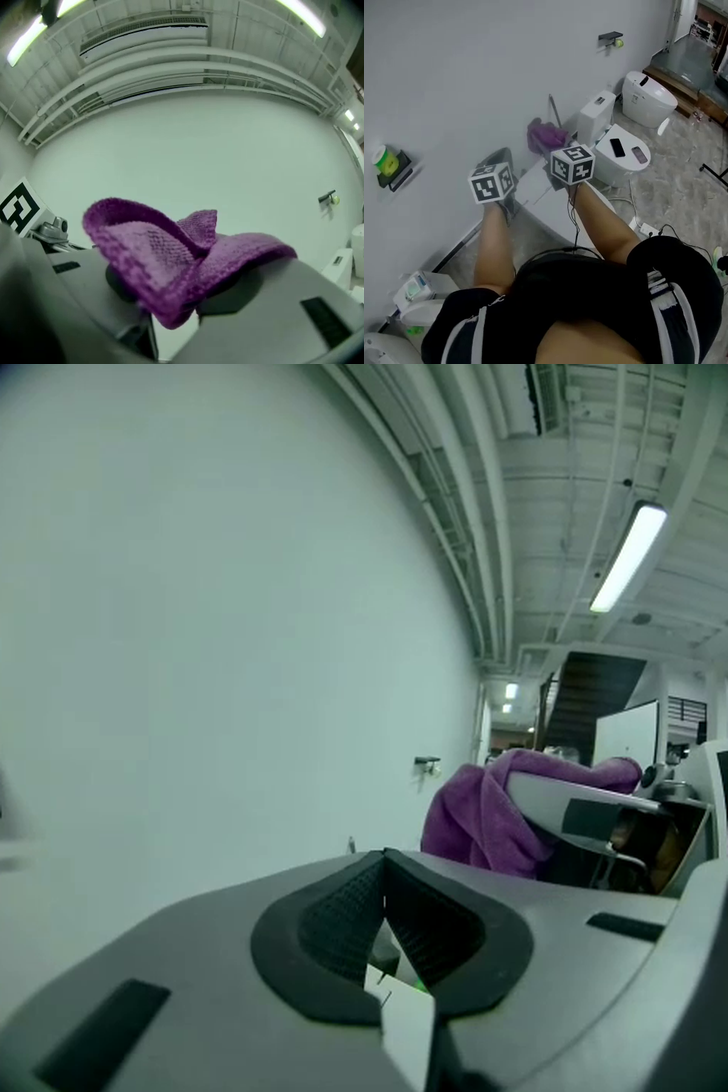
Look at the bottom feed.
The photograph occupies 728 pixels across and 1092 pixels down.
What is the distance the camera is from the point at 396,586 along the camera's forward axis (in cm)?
98.2

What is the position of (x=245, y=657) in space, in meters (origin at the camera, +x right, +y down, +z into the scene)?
(-0.262, -0.158, 0.475)

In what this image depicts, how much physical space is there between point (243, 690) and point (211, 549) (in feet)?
1.01

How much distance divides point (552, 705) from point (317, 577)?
165.69 inches

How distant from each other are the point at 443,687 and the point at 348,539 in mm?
1377

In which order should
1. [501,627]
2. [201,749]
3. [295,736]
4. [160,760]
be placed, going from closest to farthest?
1. [160,760]
2. [201,749]
3. [295,736]
4. [501,627]

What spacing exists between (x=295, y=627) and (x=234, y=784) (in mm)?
421

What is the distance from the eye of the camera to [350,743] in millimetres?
852

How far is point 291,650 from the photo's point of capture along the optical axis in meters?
0.58

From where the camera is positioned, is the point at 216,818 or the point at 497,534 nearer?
the point at 216,818

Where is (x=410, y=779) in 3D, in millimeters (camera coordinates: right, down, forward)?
(295, 326, 1427)

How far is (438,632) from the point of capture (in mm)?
1539

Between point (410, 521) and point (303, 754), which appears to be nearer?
point (303, 754)

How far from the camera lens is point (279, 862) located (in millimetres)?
616

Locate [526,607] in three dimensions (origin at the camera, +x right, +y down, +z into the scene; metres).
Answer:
(1.827, -1.389, 2.129)

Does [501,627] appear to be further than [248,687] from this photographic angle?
Yes

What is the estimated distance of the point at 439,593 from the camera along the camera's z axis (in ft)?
4.87

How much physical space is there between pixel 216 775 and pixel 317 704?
343mm

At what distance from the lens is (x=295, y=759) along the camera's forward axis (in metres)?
0.64

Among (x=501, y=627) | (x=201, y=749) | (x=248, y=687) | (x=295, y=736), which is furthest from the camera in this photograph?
(x=501, y=627)

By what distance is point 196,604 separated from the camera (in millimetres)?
368

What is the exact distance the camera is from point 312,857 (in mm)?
736

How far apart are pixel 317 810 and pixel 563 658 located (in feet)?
12.23
